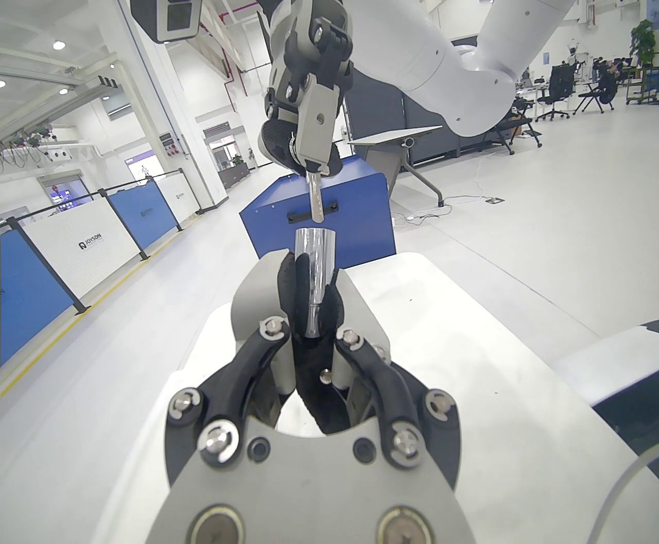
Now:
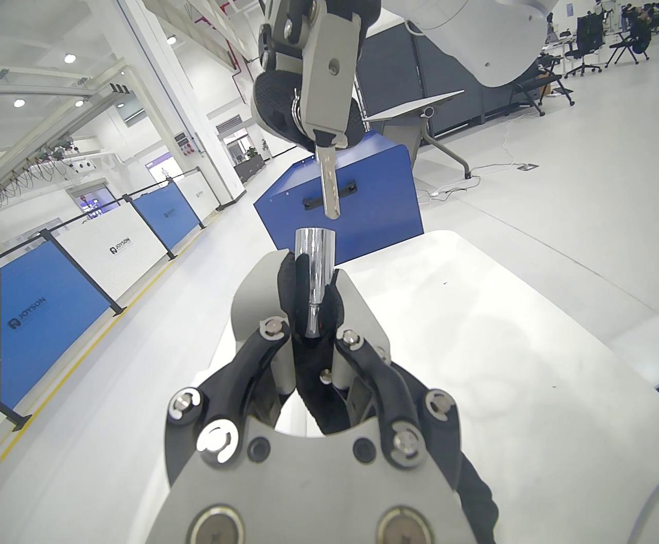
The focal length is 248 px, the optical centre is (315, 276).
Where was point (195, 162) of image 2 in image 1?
[178, 163]
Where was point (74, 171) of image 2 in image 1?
[48, 160]
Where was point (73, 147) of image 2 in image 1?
[51, 135]
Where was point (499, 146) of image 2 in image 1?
[471, 179]
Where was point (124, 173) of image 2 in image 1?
[101, 166]
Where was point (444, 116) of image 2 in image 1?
[423, 147]
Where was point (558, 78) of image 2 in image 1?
[529, 121]
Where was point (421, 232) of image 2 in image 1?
[394, 252]
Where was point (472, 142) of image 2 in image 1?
[447, 173]
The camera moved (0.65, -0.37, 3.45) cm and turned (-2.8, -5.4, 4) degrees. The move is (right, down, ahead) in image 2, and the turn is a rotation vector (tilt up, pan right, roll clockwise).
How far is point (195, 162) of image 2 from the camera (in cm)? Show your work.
Same point in image 1: (178, 163)
Lens distortion: small
Corrected for the turn = (178, 163) rotated by (2.8, 5.4, -4) degrees = (197, 163)
Parallax in x = 197 - 195 = 2 px, too small to triangulate
Estimated depth ≈ 535.3 cm
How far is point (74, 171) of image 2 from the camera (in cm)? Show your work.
Same point in image 1: (48, 160)
Lens distortion: too large to triangulate
Estimated depth ≈ 453.0 cm
